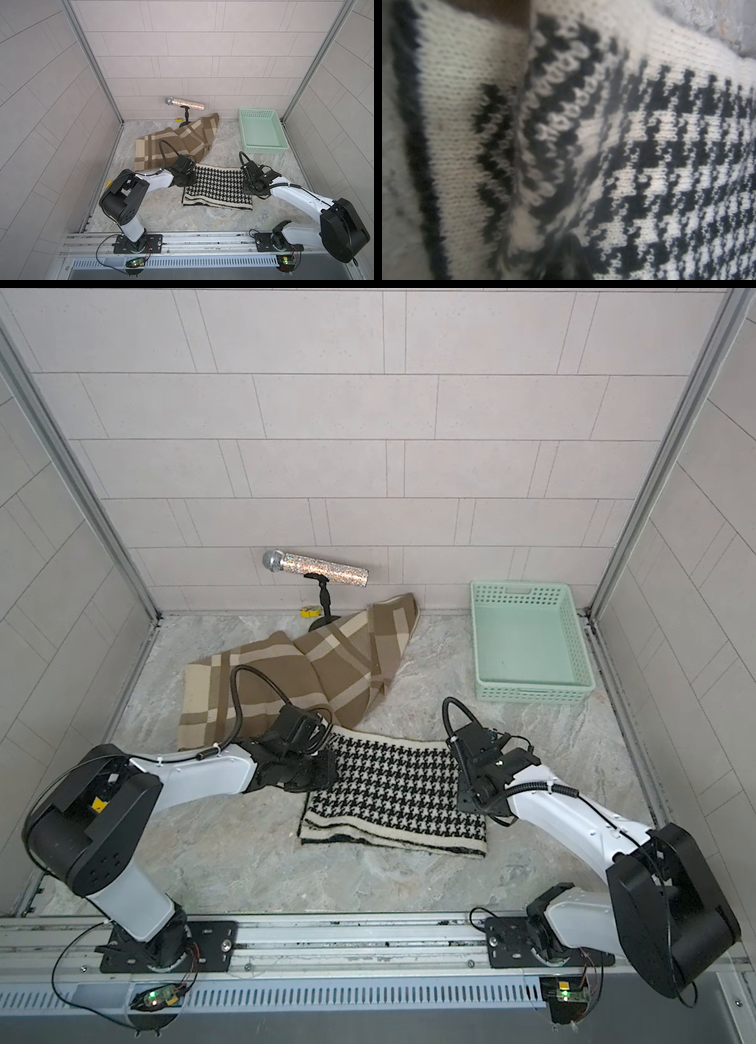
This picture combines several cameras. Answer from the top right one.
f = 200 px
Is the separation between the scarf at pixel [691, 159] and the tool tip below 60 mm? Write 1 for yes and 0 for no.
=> 0
